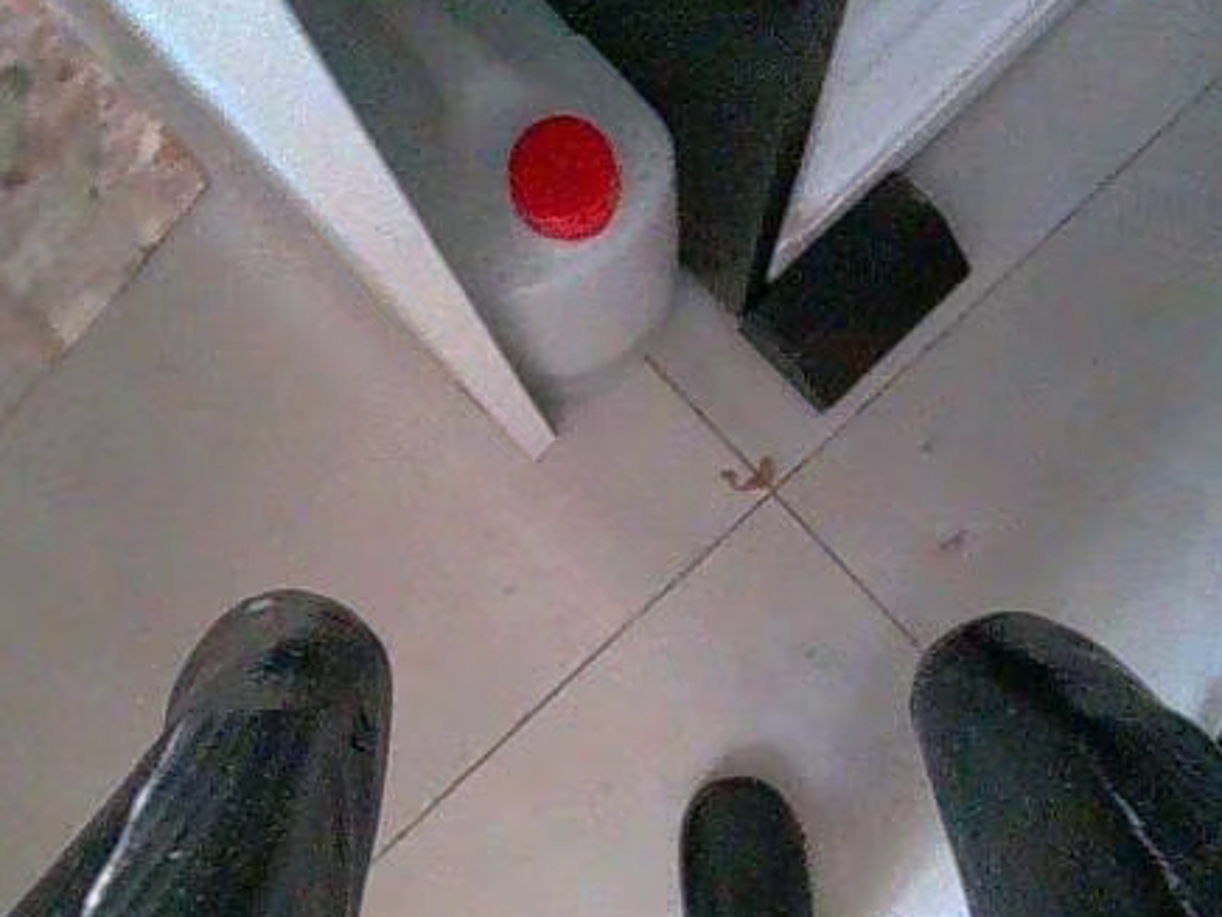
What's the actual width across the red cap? about 4.4 cm
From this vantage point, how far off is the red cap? about 44.9 cm
